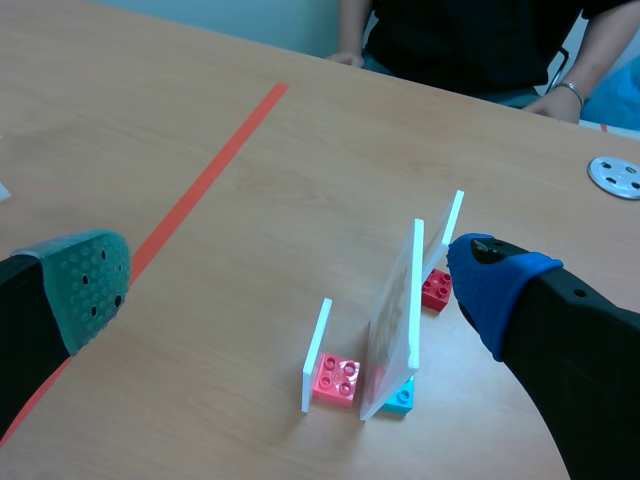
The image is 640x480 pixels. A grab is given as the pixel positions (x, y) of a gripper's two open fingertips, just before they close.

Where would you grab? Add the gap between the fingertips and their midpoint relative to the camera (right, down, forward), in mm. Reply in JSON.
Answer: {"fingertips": [[297, 345], [335, 356]], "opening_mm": 28, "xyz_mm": [-7, 80, 278]}

